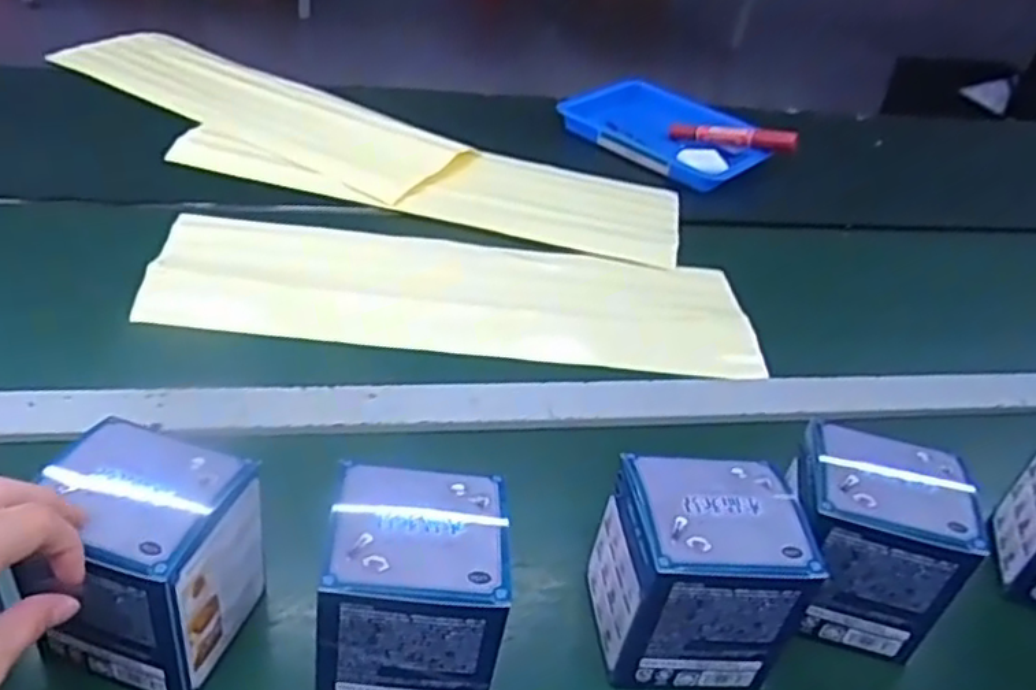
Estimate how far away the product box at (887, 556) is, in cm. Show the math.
Edge pixels: (886, 437), (887, 660)
Real size parallel to the image plane ≈ 12.2 cm
Size in pixels = √((887 - 886)² + (660 - 437)²) = 223 px
Focal length ≈ 840 px
Depth = focal length · real size / size in pixels = 840 · 12.2 / 223 = 46.0 cm
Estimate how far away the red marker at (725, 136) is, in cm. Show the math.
Edge pixels: (668, 130), (798, 143)
Real size parallel to the image plane ≈ 14.2 cm
Size in pixels = √((798 - 668)² + (143 - 130)²) = 131 px
Depth = focal length · real size / size in pixels = 840 · 14.2 / 131 = 91.1 cm
